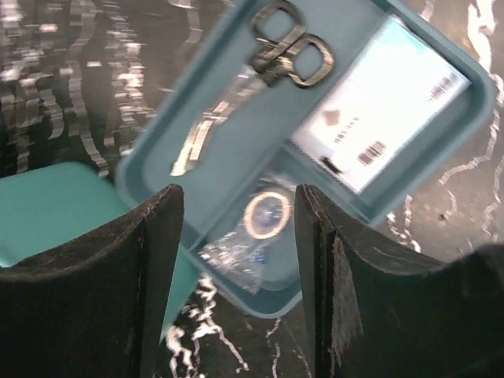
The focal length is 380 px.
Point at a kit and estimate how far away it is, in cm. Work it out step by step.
Location: (321, 85)
Edges: (193, 261), (403, 4)
Apparent span = √((403 - 193)² + (261 - 4)²) = 332 px
True span ≈ 22.4 cm
Depth = focal length × true span / apparent span = 380 × 22.4 / 332 = 25.6 cm
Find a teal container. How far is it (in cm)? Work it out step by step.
Location: (343, 4)
Edges: (192, 260), (403, 4)
Apparent span = √((403 - 192)² + (260 - 4)²) = 332 px
True span ≈ 22.4 cm
Depth = focal length × true span / apparent span = 380 × 22.4 / 332 = 25.6 cm
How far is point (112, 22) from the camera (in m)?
0.284
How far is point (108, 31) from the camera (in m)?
0.286
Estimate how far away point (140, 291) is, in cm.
8.8
